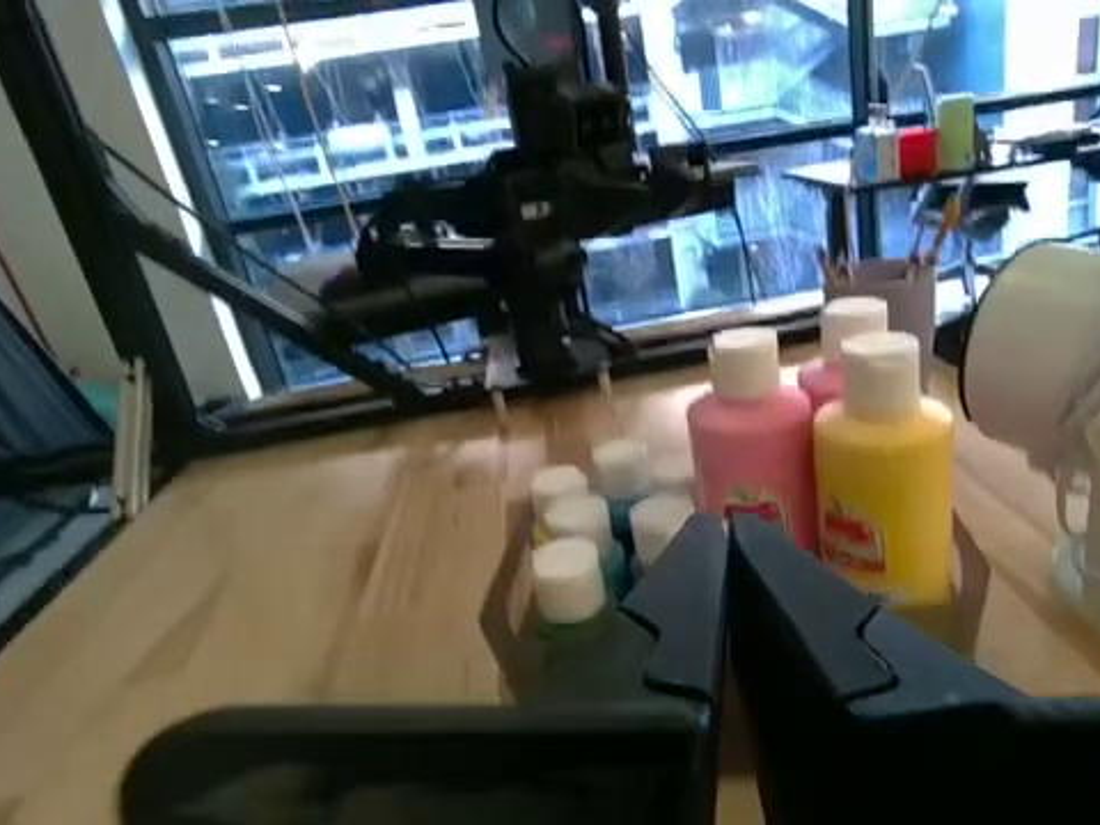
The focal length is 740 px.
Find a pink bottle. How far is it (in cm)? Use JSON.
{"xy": [855, 317], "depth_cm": 30.4}
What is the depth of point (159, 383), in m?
0.689
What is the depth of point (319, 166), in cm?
335.6
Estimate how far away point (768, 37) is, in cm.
359.1
